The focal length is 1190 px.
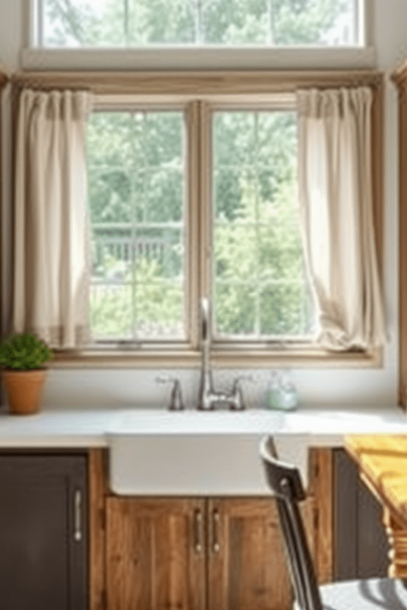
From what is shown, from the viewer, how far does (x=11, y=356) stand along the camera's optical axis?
4.58 metres

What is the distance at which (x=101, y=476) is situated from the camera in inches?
164

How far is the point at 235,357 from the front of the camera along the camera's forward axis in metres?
4.83

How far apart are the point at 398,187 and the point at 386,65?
1.65 feet

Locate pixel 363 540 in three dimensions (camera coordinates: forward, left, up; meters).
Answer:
(4.19, -0.56, -0.83)

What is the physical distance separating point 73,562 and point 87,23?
2.19 metres

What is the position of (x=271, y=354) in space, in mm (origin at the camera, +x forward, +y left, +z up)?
(4836, -275, -200)

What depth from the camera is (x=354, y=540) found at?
4.19 metres

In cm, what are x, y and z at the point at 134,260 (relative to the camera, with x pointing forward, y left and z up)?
(493, 29, 19)

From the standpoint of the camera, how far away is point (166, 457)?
4.10 m

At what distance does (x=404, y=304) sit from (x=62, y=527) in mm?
1601

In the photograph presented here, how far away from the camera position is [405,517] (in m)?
2.66

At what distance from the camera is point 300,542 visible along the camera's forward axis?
9.23 ft

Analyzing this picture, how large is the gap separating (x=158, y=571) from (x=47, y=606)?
1.34 ft

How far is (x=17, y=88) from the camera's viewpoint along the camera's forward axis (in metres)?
4.79

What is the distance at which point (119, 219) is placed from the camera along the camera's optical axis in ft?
16.2

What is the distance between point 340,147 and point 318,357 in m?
0.85

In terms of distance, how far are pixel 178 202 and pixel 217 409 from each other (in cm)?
87
